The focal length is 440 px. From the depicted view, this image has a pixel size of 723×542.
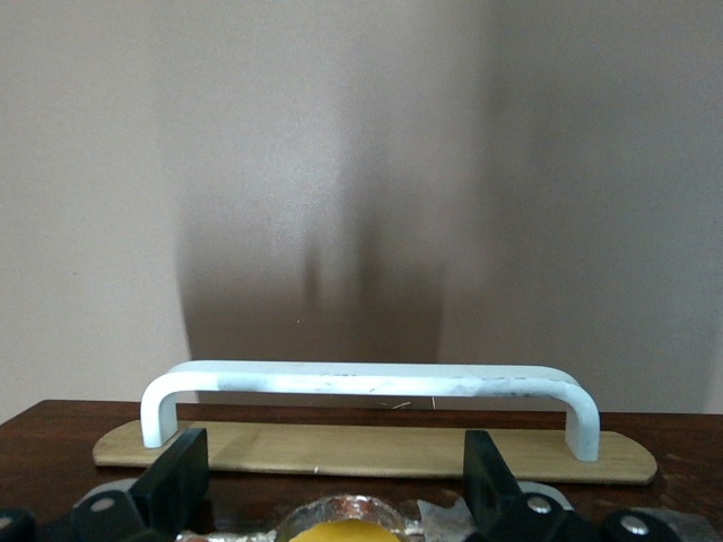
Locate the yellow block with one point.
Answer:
[339, 531]

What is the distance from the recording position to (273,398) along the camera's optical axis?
0.940 feet

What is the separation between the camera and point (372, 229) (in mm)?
283

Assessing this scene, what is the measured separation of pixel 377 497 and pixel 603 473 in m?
0.08

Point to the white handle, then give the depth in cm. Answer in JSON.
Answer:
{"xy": [362, 378], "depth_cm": 15.4}

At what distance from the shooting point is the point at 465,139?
263mm

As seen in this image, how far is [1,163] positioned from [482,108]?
0.32 meters

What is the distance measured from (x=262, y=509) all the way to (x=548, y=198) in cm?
22.9

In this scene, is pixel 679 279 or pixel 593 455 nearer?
pixel 593 455

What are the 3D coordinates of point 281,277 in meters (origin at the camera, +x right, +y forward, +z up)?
(-0.056, 0.297, -0.001)

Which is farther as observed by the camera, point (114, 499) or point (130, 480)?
point (130, 480)

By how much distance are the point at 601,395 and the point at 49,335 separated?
404 millimetres

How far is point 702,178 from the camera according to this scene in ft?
0.84

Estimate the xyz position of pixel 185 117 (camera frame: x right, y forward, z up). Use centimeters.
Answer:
(-11.3, 27.4, 9.9)

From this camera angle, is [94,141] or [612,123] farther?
[94,141]

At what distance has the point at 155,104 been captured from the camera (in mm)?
273

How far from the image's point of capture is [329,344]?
1.010 feet

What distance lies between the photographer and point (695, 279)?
10.76 inches

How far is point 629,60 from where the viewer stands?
0.24 metres
